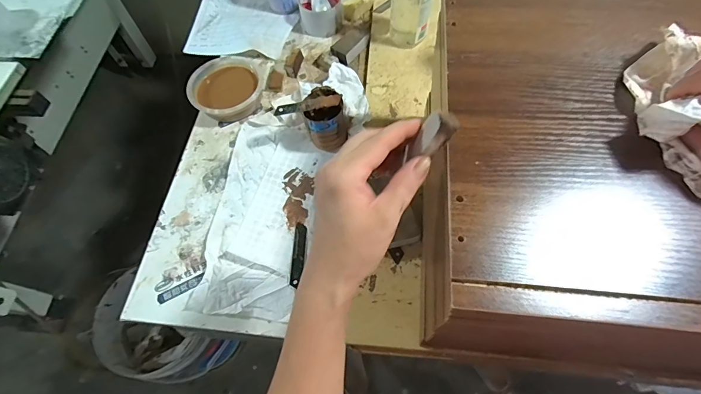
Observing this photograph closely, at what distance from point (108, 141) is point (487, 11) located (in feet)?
5.97

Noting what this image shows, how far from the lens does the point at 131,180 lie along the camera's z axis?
5.632ft

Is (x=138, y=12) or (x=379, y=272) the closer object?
(x=379, y=272)

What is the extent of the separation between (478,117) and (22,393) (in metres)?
1.80

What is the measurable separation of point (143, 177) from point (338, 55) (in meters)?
1.43

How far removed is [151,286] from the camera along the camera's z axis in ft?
1.69

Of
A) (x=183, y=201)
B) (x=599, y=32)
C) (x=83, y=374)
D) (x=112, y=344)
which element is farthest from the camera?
(x=83, y=374)

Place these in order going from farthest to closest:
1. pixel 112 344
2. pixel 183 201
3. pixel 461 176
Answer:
pixel 112 344, pixel 183 201, pixel 461 176

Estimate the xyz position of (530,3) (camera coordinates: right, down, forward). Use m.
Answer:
(0.177, -0.191, 0.365)

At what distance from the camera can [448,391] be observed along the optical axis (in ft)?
3.83

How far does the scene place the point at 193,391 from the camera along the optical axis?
1.31 meters

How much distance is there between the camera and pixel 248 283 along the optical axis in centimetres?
50.5

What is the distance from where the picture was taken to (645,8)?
362 millimetres

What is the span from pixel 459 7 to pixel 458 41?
53mm

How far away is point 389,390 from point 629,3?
1172mm

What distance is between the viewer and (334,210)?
0.842 feet

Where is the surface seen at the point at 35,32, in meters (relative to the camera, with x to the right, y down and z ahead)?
(-0.622, -0.324, 0.735)

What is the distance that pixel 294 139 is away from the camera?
1.991 feet

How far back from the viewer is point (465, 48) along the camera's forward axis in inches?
13.42

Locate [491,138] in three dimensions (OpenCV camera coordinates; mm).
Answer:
(113, -47, 295)

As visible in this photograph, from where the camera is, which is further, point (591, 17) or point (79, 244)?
point (79, 244)

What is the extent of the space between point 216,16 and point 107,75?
4.118 ft

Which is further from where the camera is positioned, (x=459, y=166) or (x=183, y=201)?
(x=183, y=201)
